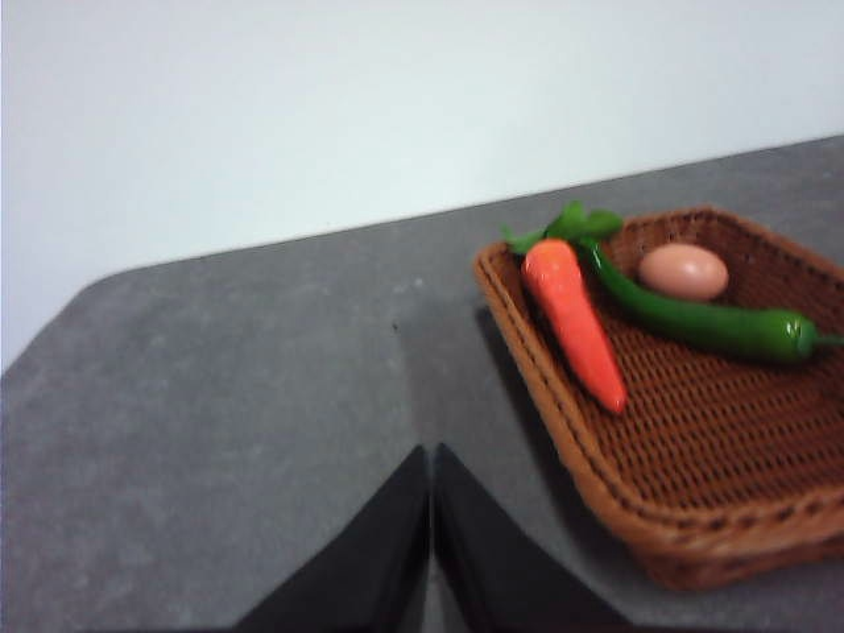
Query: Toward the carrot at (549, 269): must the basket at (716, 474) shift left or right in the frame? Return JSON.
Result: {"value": "left"}
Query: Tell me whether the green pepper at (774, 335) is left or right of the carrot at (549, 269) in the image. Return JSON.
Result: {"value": "right"}
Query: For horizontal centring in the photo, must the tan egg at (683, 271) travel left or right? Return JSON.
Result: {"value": "left"}
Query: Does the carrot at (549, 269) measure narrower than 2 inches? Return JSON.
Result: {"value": true}
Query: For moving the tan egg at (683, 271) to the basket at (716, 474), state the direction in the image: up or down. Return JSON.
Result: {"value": "down"}
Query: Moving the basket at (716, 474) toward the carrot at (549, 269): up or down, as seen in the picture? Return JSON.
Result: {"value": "up"}
